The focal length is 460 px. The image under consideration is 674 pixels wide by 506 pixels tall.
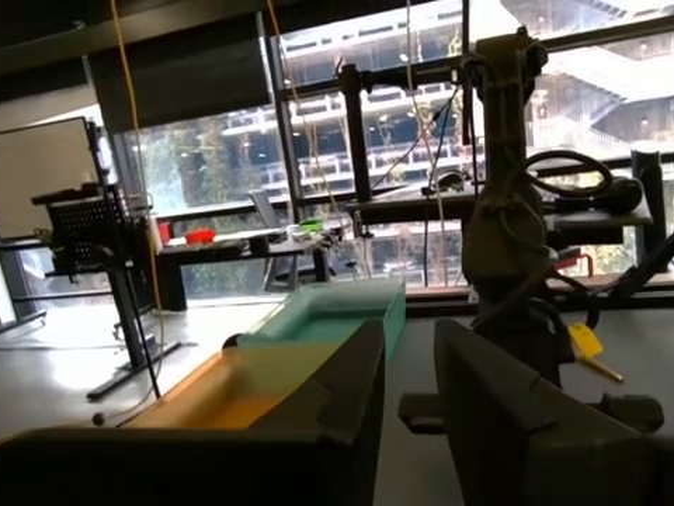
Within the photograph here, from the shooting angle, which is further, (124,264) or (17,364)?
(17,364)

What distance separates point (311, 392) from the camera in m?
0.07

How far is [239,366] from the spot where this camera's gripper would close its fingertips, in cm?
49.3

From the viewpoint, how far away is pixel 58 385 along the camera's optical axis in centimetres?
292.6

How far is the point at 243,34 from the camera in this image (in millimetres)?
3313

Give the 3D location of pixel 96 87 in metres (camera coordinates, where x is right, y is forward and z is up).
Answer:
(-1.879, 3.666, 1.291)

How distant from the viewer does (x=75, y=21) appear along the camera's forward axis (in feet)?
11.75

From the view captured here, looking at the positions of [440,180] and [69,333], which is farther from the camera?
[69,333]

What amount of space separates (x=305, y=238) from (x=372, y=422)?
2381 mm

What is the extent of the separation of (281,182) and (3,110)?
7.933ft

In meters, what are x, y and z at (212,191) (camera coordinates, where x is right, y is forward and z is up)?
(-0.971, 3.643, 0.479)

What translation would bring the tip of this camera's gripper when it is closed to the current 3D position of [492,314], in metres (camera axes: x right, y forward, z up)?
(0.102, 0.232, -0.027)

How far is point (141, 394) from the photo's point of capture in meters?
2.62

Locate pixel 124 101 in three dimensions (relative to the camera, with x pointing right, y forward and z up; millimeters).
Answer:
(-1650, 3635, 1174)

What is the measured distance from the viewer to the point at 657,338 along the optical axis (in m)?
0.54

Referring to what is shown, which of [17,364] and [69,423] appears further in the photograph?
[17,364]

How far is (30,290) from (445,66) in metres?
4.00

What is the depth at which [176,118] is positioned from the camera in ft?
11.70

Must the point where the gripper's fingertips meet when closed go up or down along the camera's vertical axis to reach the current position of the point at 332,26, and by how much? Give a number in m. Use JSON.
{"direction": "up", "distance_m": 1.580}

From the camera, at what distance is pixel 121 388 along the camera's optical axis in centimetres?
276.0

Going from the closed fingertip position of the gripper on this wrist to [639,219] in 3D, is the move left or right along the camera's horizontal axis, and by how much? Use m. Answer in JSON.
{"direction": "right", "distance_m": 0.658}

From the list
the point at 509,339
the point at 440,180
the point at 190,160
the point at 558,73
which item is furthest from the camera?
the point at 190,160

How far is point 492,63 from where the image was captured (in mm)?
458

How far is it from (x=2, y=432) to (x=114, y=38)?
276.1 cm

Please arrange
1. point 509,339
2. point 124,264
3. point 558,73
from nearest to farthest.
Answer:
1. point 509,339
2. point 124,264
3. point 558,73

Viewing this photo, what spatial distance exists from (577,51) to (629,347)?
3057 millimetres

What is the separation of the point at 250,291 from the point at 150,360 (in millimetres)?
900
